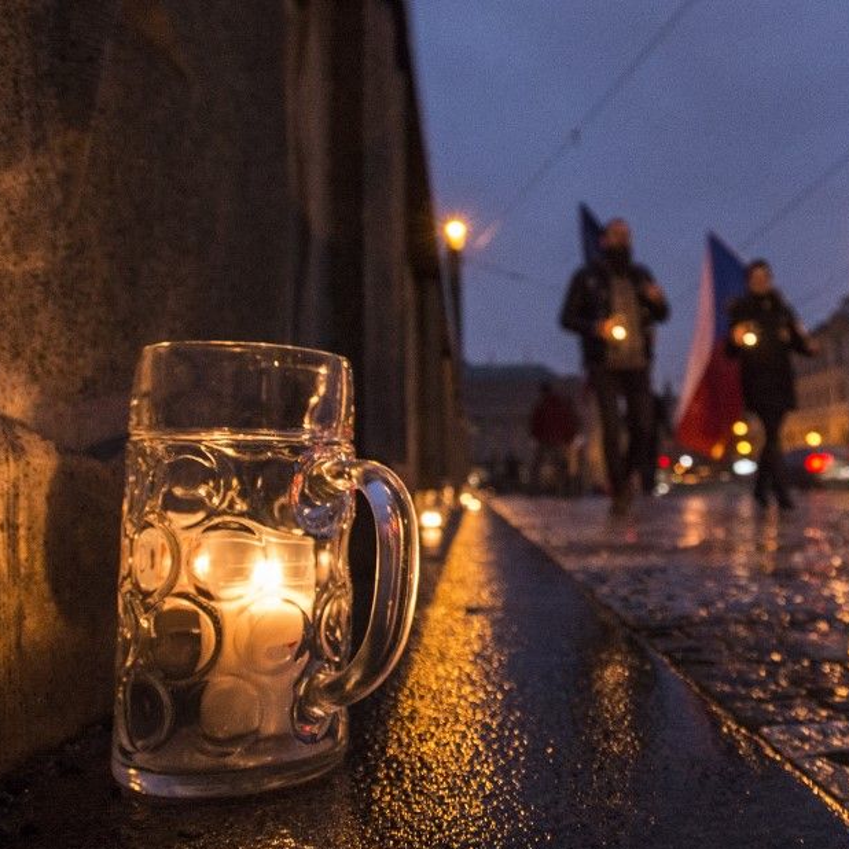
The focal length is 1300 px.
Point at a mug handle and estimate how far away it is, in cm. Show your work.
Location: (382, 596)
Opposite edges: (323, 728), (388, 470)
Size in the image = √((388 - 323)² + (728 - 470)²) = 266 px
Real size ≈ 11.6 cm
Depth = focal length × real size / size in the image = 1300 × 11.6 / 266 = 56.7 cm
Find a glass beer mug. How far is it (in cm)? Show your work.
Location: (247, 570)
Opposite edges: (231, 794), (260, 346)
Size in the image = √((260 - 231)² + (794 - 346)²) = 449 px
Real size ≈ 19.5 cm
Depth = focal length × real size / size in the image = 1300 × 19.5 / 449 = 56.5 cm
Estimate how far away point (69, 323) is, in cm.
62.5
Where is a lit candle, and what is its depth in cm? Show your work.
Location: (253, 627)
Opposite edges: (245, 739), (258, 525)
Size in the image = √((258 - 245)² + (739 - 525)²) = 214 px
Real size ≈ 9.3 cm
Depth = focal length × real size / size in the image = 1300 × 9.3 / 214 = 56.5 cm
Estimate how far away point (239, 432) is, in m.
0.566
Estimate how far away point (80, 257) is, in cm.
63.1
